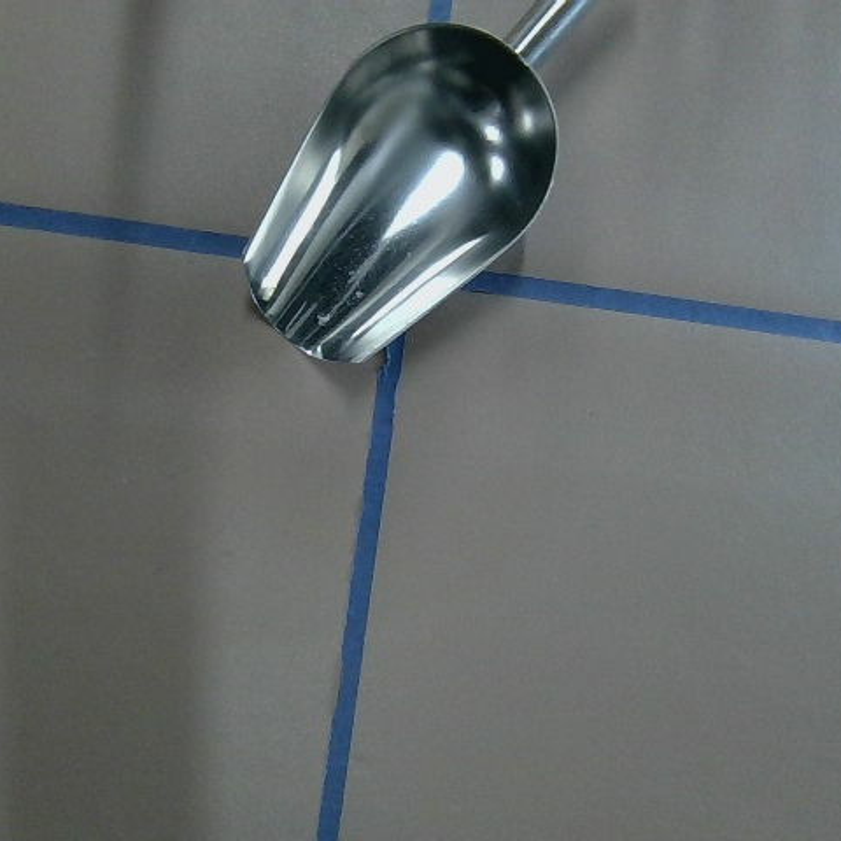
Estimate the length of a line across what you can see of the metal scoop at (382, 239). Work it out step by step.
Physical size ≈ 14.9 cm
Endpoints: (313, 355), (502, 41)
Size in pixels = √((502 - 313)² + (355 - 41)²) = 366 px
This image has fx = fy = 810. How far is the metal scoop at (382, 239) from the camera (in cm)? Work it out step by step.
Distance = focal length × physical size / size in pixels = 810 × 14.9 / 366 = 33.0 cm
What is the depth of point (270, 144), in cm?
36.7
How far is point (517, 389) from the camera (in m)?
0.376
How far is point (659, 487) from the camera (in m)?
0.381
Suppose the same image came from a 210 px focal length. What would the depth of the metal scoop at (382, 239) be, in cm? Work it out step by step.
Distance = focal length × physical size / size in pixels = 210 × 14.9 / 366 = 8.5 cm
